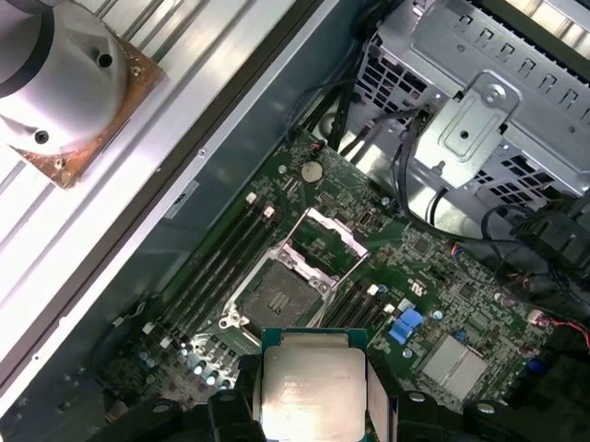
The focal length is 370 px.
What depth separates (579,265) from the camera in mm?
261

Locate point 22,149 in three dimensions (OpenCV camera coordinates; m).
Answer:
(-0.260, -0.072, 0.348)

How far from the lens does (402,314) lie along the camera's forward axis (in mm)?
327

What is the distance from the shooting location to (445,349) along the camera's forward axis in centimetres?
32.2

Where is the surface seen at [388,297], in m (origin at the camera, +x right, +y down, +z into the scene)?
(0.087, 0.067, 0.334)

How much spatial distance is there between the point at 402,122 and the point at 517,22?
0.115 m

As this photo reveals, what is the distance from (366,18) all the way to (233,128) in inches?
6.40

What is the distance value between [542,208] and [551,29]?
20.5cm

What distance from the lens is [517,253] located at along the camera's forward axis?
328 millimetres

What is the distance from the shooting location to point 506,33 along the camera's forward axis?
0.879 feet

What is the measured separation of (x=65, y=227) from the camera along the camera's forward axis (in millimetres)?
364

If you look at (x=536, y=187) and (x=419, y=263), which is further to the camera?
(x=419, y=263)

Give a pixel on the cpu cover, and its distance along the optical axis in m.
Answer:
(328,241), 0.340 m

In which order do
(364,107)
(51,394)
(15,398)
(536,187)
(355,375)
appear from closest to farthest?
(355,375) < (15,398) < (51,394) < (536,187) < (364,107)

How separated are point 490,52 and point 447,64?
0.033 m

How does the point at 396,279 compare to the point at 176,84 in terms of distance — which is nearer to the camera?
the point at 396,279

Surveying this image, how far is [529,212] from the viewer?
1.055 ft

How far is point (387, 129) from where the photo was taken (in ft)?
1.184
